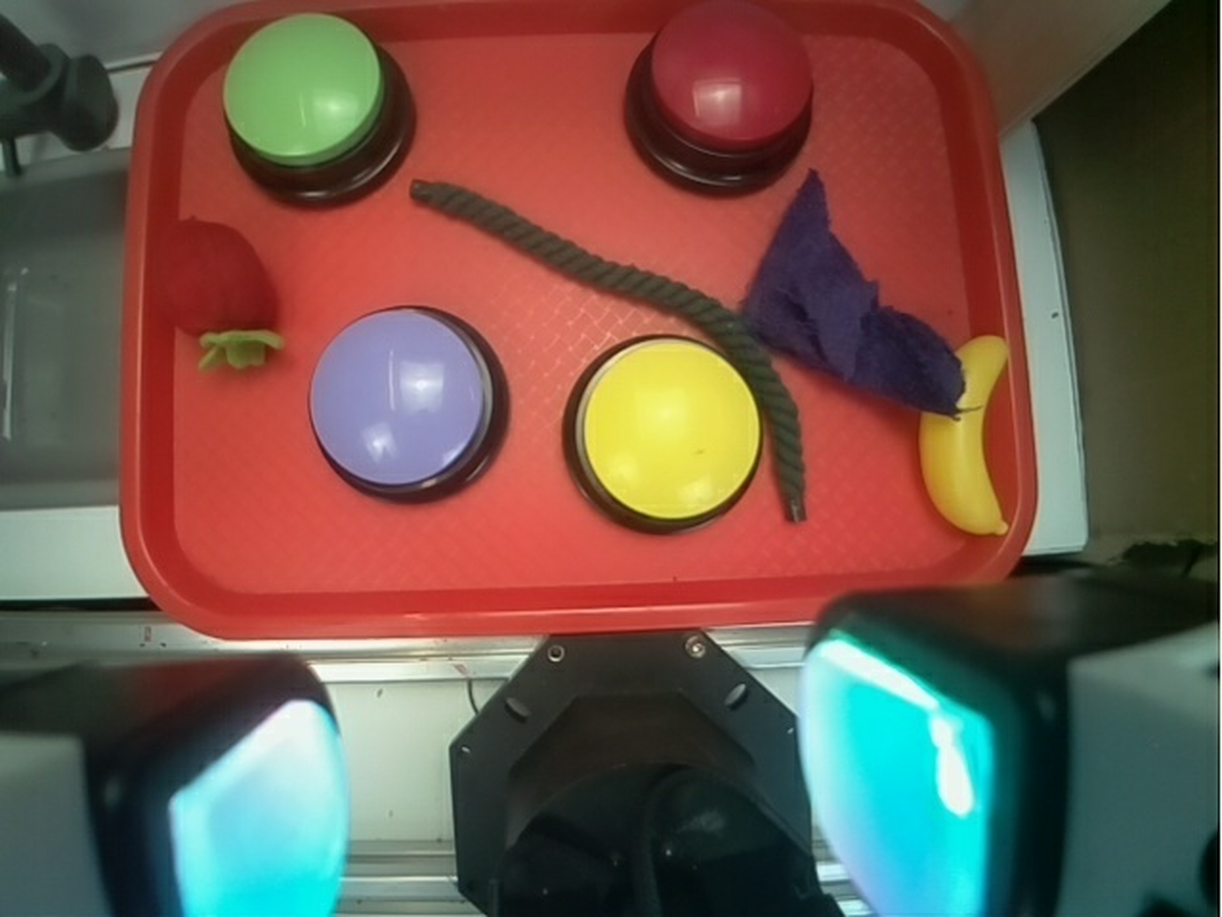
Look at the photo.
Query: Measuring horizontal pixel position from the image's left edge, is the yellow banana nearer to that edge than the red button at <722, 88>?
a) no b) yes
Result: a)
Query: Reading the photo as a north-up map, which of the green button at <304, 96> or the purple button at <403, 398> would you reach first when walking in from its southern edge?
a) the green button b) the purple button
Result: b)
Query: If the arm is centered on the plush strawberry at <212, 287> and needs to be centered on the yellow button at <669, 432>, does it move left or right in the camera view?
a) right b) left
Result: a)
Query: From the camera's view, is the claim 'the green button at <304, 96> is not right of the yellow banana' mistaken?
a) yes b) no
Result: b)
